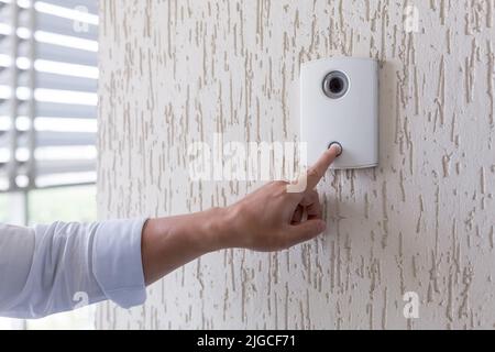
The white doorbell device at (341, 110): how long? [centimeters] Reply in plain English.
From one end to the other, the white doorbell device at (341, 110) is roughly 13.7 centimeters.
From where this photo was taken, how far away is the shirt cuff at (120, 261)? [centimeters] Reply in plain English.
In this image, the depth of the shirt cuff at (120, 261) is roughly 80.3 centimeters.
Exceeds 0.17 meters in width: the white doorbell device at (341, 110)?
No
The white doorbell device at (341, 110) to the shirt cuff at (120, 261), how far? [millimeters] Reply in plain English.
The white doorbell device at (341, 110) and the shirt cuff at (120, 261) sit about 340 millimeters from each other.
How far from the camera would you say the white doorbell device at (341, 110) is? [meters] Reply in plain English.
The white doorbell device at (341, 110) sits 0.769 meters from the camera.
